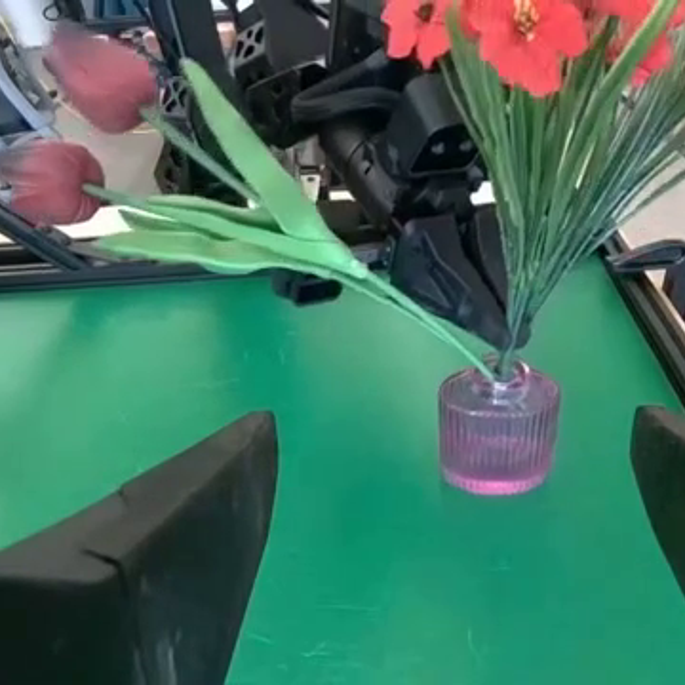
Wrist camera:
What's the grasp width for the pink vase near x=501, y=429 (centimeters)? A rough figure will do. ~7 cm
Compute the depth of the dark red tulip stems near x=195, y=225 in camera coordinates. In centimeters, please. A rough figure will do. ~29 cm
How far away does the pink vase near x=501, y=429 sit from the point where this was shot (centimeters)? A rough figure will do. ~34 cm
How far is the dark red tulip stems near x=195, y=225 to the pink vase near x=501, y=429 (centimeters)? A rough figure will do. ~19 cm
